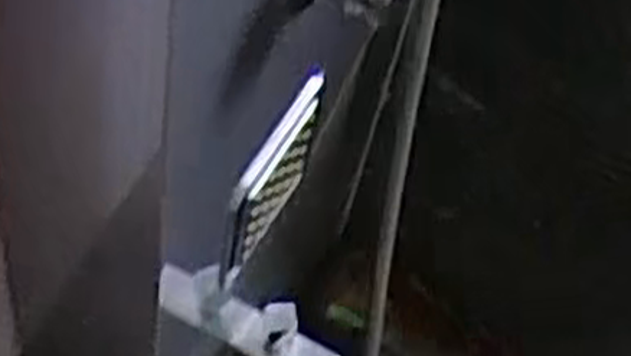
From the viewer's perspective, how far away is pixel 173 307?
681mm

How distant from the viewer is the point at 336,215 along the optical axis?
1.25m

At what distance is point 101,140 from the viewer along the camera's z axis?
648mm

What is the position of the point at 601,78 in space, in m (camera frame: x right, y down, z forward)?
(0.252, -0.089, 1.071)

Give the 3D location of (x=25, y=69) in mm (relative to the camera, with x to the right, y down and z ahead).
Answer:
(-155, -58, 601)

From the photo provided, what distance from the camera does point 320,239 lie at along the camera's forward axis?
1.33m

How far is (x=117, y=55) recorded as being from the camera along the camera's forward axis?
0.58 meters

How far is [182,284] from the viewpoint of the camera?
698mm

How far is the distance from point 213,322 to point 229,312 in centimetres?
1.1

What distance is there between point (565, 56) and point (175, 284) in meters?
0.48

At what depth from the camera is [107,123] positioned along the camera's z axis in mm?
632

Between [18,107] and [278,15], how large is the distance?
0.25 meters

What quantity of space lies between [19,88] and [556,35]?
53.2cm

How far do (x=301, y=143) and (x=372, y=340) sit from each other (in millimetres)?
441

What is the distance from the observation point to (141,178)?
67.6cm

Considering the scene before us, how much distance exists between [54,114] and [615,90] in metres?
0.61

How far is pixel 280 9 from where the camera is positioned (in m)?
0.43

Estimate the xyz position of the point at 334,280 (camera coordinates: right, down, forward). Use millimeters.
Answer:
(23, 126, 1441)
